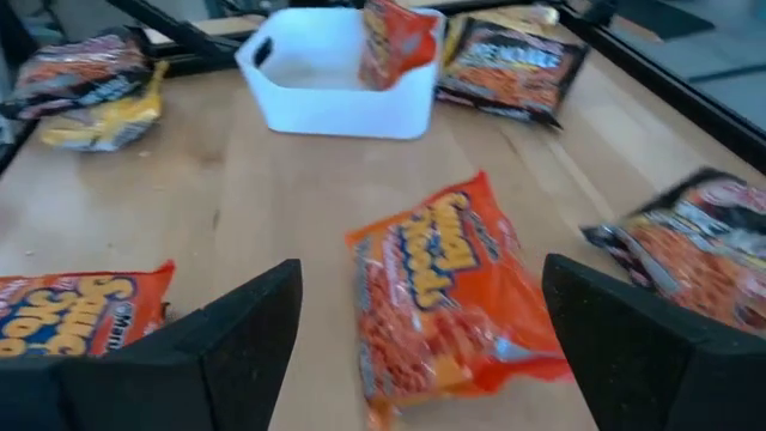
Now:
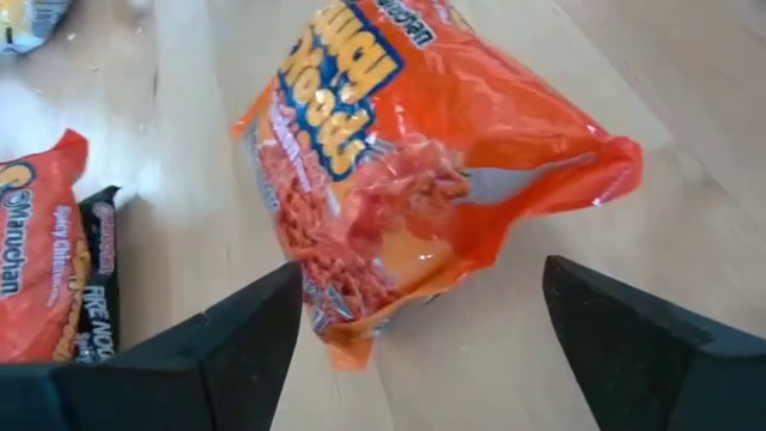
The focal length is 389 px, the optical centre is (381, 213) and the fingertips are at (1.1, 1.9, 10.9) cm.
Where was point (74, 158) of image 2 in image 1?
[164, 281]
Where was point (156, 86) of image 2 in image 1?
[216, 223]
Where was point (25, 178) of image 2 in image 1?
[127, 291]
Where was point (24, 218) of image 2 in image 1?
[124, 327]
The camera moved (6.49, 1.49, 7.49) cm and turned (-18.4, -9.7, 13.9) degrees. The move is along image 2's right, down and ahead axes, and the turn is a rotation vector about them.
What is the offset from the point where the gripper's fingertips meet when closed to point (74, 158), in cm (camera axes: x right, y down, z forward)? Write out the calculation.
In image 1: (164, 281)
Lens distortion: small
Without the rotation = (164, 281) rotated by (18.4, 9.7, -13.9) degrees = (253, 194)
Parallax in x = 253 - 74 = 179 px
Pixels from centre = 253 - 381 = -128 px
Depth = (focal length * move right - pixels from centre * move ahead) / parallax = (389 * 6.49 - (-128) * 7.49) / 179 = (2524.61 - (-958.72)) / 179 = 3483.33 / 179 = 19.5 cm
Right of the camera: about -15.6 cm
Down from the camera: about -2.8 cm
From the fingertips = (right, down, depth) - fingertips = (-15.6, -2.8, 19.5) - (1.1, 1.9, 10.9) = (-16.7, -4.7, 8.6) cm
Between the fingers? no
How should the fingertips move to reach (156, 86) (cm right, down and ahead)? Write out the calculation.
In image 1: (216, 223)
Lens distortion: small
Without the rotation = (216, 223) rotated by (18.4, 9.7, -13.9) degrees = (278, 130)
Parallax in x = 278 - 156 = 122 px
Pixels from centre = 278 - 381 = -103 px
Depth = (focal length * move right - pixels from centre * move ahead) / parallax = (389 * 6.49 - (-103) * 7.49) / 122 = (2524.61 - (-771.47)) / 122 = 3296.08 / 122 = 27.0 cm
Right of the camera: about -15.8 cm
Down from the camera: about -8.9 cm
From the fingertips = (right, down, depth) - fingertips = (-15.8, -8.9, 27.0) - (1.1, 1.9, 10.9) = (-16.9, -10.8, 16.1) cm
Between the fingers? no
